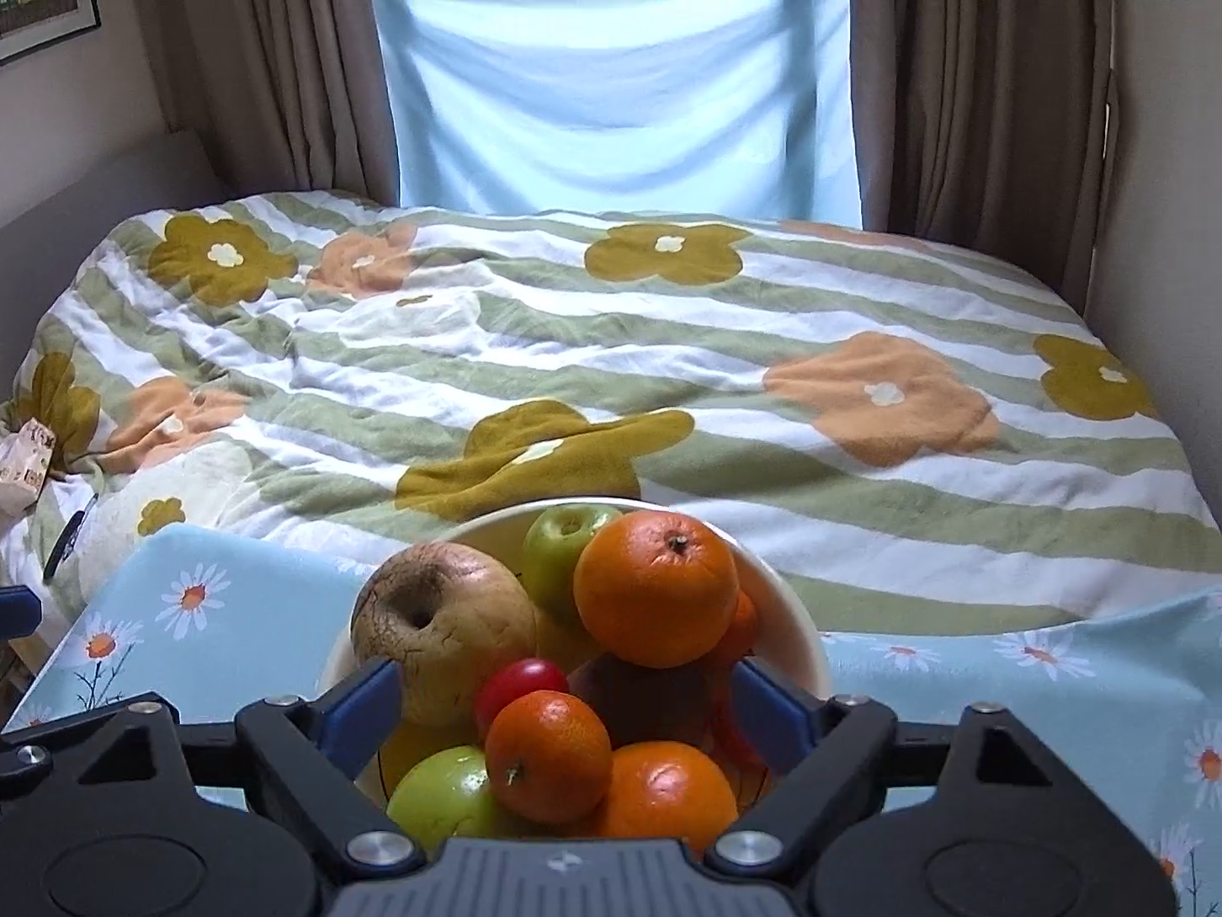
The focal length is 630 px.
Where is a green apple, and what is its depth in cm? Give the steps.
Location: (556, 537)
Edge pixels: (540, 607), (583, 503)
Apparent size = sqrt((583 - 540)^2 + (607 - 503)^2) = 113 px
Physical size: about 4.9 cm
Distance = focal length * physical size / apparent size = 630 * 4.9 / 113 = 27.3 cm
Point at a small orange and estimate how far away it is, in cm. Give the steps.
Location: (655, 579)
Edge pixels: (574, 589), (738, 589)
Apparent size = 738 - 574 = 164 px
Physical size: about 5.7 cm
Distance = focal length * physical size / apparent size = 630 * 5.7 / 164 = 21.9 cm
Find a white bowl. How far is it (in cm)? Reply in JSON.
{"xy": [790, 647], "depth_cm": 23.2}
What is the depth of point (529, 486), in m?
0.609
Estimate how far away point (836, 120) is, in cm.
108.3
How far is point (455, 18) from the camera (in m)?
1.120
